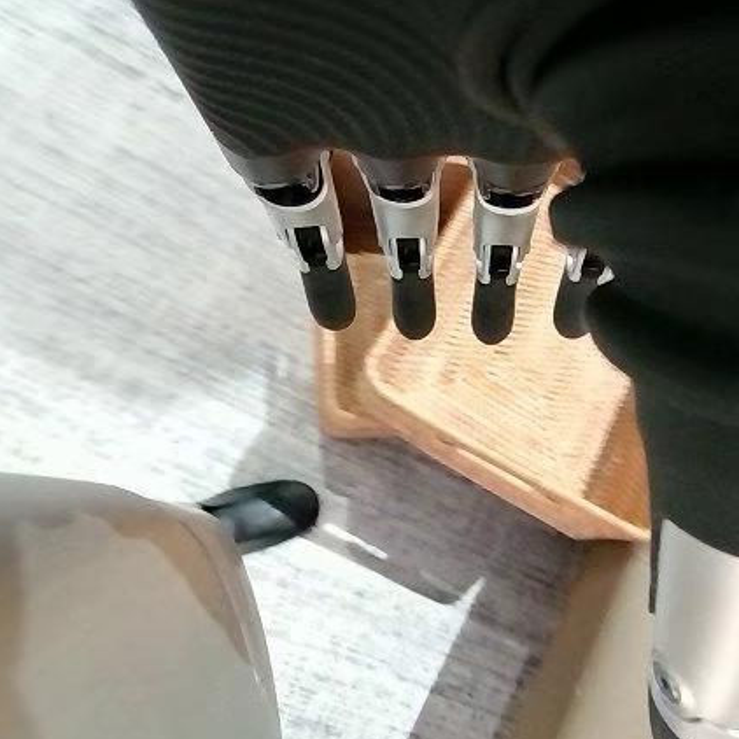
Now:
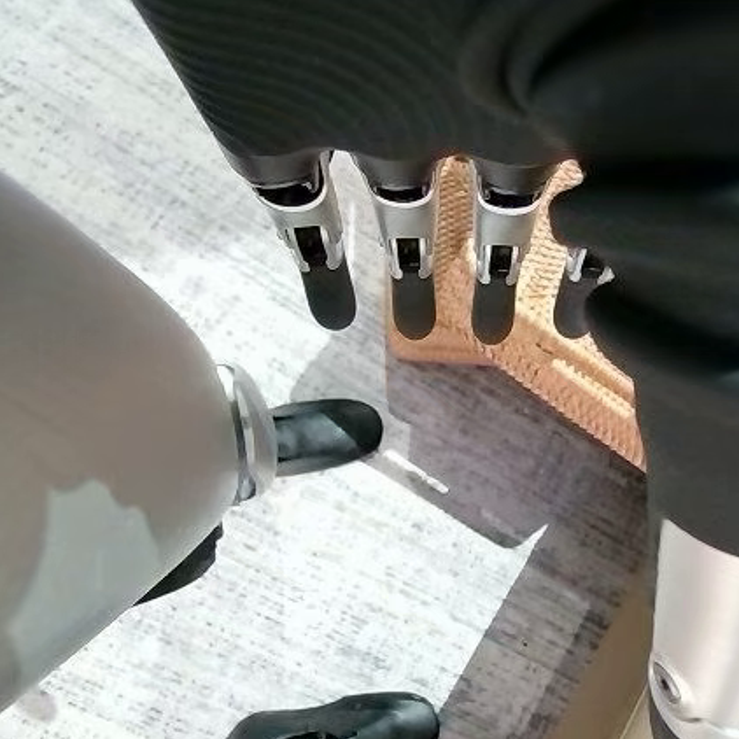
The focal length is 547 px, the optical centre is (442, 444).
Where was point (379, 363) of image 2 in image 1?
[313, 443]
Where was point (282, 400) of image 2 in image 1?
[221, 487]
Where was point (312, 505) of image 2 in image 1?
[256, 584]
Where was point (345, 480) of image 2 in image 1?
[286, 557]
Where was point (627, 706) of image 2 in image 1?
out of view
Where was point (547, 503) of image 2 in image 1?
[482, 557]
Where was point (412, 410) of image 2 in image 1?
[348, 484]
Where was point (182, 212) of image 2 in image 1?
[116, 321]
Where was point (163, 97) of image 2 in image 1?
[93, 216]
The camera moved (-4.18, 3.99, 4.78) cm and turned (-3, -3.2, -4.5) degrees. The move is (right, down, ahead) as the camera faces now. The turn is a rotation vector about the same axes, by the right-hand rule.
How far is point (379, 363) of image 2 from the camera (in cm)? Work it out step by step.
Match in image 1: (313, 443)
Lens distortion: small
Corrected for the turn = (313, 443) rotated by (3, 3.2, 4.5) degrees = (346, 406)
Parallax in y = 406 - 363 = 43 px
Pixels from centre = 406 - 444 = -38 px
Depth = (focal length * move down - pixels from centre * move ahead) / parallax = (547 * 3.99 - (-38) * 4.78) / 43 = (2182.53 - (-181.64)) / 43 = 2364.17 / 43 = 55.0 cm
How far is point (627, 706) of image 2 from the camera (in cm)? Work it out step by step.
Match in image 1: out of view, so can't triangulate
Depth ~ 37.5 cm
